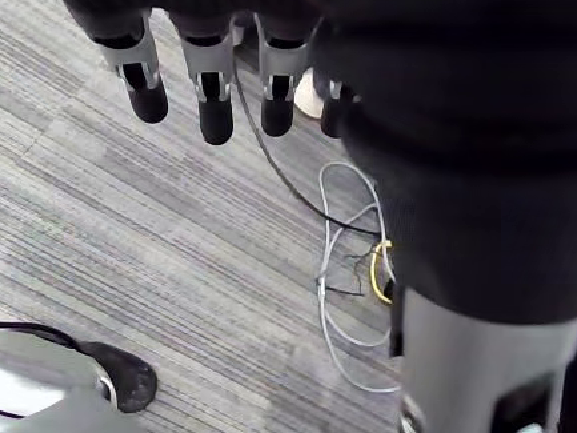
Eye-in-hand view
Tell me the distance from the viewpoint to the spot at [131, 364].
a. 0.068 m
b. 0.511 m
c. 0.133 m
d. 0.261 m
b. 0.511 m
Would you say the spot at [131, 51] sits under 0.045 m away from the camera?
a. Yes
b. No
b. No
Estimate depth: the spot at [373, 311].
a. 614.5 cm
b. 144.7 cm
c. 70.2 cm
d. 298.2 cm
c. 70.2 cm
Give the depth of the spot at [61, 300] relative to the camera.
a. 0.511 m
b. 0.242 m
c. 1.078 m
a. 0.511 m
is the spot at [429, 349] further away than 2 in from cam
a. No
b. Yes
b. Yes
